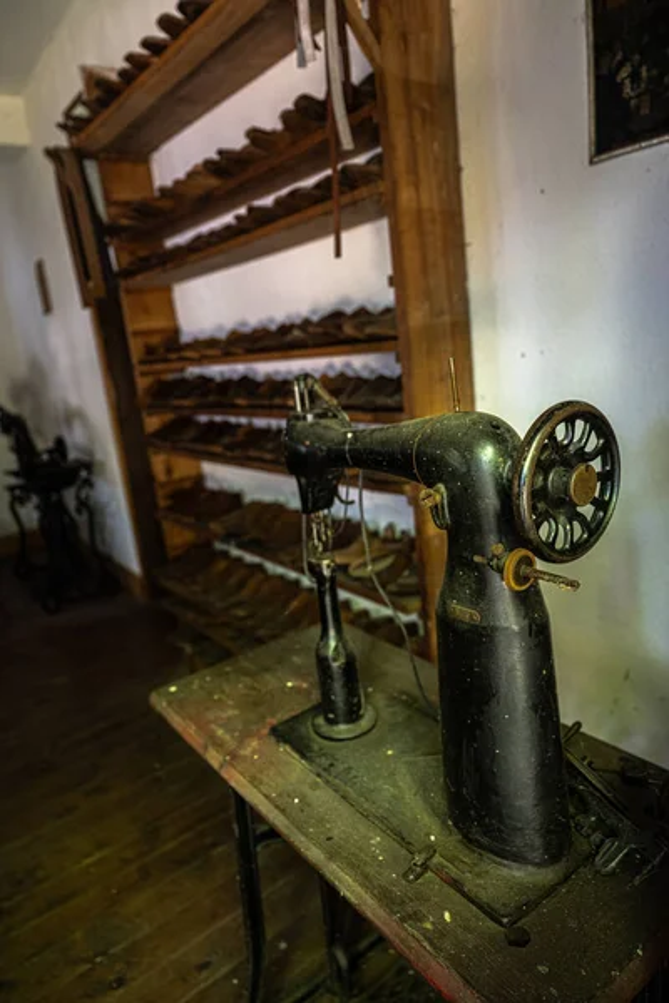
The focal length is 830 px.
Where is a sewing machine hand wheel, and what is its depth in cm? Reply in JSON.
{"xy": [566, 480], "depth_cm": 77.2}
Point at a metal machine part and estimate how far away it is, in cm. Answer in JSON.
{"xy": [480, 592], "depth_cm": 81.7}
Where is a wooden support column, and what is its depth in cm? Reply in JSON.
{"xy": [109, 351], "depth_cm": 268.4}
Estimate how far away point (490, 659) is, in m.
0.81
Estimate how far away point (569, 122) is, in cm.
120.2
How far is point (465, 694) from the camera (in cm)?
83.3
